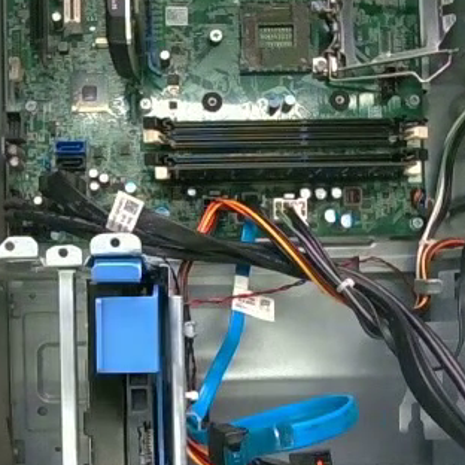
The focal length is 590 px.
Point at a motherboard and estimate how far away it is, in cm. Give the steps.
Position in the image: (190, 67)
Edges: (5, 81), (425, 81)
Size in pixels = 425 − 5 = 420 px
Physical size ≈ 24.5 cm
Distance from the camera = focal length × physical size ÷ size in pixels = 590 × 24.5 ÷ 420 = 34.4 cm
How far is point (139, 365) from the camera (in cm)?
20.3
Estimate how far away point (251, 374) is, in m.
0.362
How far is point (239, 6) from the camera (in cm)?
34.3
